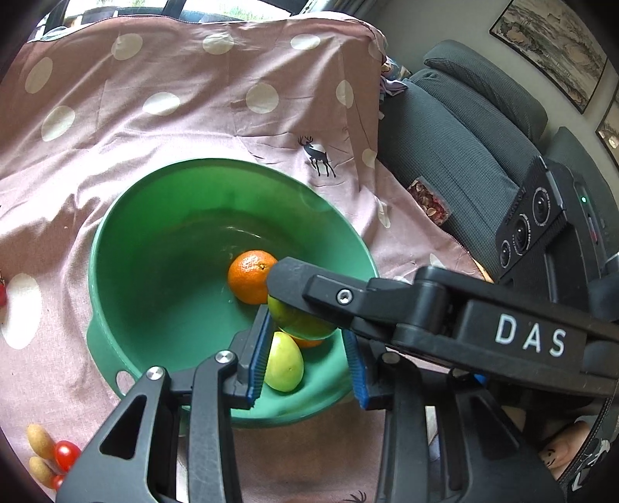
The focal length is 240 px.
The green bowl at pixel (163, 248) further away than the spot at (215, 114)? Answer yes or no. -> No
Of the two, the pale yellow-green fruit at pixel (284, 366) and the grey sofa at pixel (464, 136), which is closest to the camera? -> The pale yellow-green fruit
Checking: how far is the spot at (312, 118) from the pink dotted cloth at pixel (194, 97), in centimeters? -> Roughly 23.9 centimeters
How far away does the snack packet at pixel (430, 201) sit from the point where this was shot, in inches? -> Roughly 19.8 inches
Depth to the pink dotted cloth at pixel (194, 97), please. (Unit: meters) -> Roughly 0.324 meters
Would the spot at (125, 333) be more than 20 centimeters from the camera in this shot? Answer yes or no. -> No
